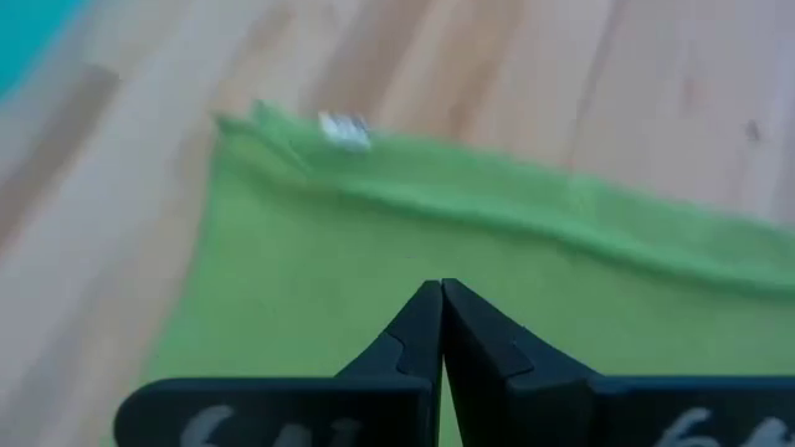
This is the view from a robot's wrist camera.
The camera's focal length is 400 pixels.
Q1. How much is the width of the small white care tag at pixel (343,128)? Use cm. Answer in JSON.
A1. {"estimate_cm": 2.3}

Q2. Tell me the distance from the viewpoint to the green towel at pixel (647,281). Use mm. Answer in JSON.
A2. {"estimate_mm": 166}

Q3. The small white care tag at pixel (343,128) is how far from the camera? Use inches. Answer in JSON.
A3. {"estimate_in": 7.7}

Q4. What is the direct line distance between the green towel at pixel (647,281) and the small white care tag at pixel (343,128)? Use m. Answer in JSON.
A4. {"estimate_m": 0.151}

